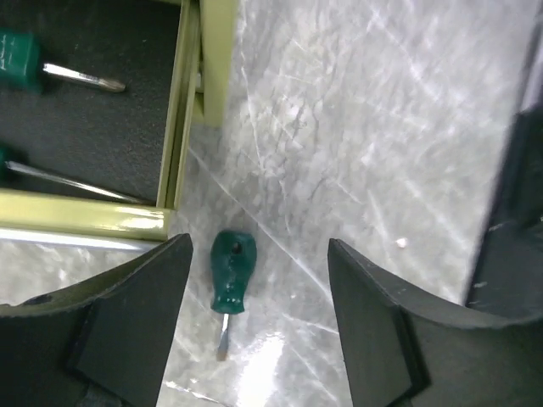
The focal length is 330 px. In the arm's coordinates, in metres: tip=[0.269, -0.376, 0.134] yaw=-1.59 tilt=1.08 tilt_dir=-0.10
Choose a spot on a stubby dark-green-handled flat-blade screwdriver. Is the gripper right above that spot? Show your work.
Stubby dark-green-handled flat-blade screwdriver: at (234, 248)
Where the gripper would land: (244, 254)
Error right in the image ≈ -0.007 m
Error up in the image ≈ 0.005 m
Image right, in the arm's axes = (cos(yaw), sin(yaw)) = (cos(-1.59), sin(-1.59)) = (-0.019, -1.000)
Image up, in the arm's axes = (-sin(yaw), cos(yaw)) = (1.000, -0.019)
Move = error right * image right + error up * image up = -0.007 * (-0.019, -1.000) + 0.005 * (1.000, -0.019) = (0.005, 0.007) m
Target = tip + move = (0.269, -0.376) + (0.005, 0.007) = (0.274, -0.369) m
Length of the move = sqrt(0.005^2 + 0.007^2) = 0.009 m
Lined up (within 0.02 m)? 0.009 < 0.02, so yes
